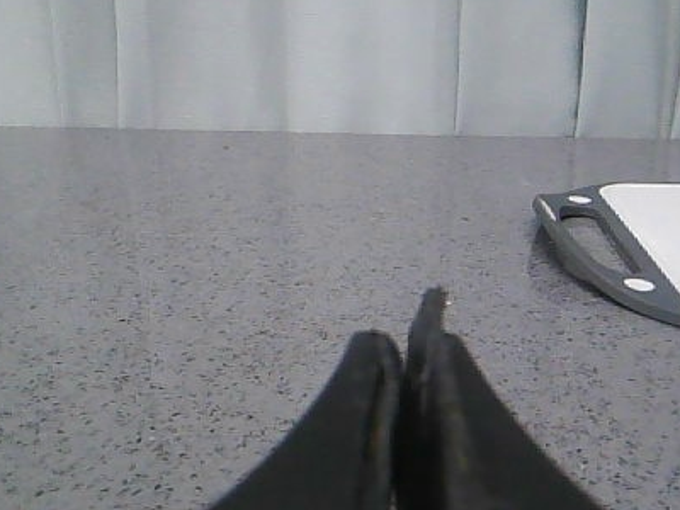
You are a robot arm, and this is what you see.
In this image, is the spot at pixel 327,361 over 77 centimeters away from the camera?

No.

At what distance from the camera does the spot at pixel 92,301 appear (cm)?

The spot at pixel 92,301 sits about 43.0 centimeters away.

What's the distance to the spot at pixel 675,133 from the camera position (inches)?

Its depth is about 30.1 inches.

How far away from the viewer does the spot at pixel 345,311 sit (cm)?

Approximately 41.2 centimeters.

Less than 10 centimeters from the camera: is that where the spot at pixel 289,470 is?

Yes.

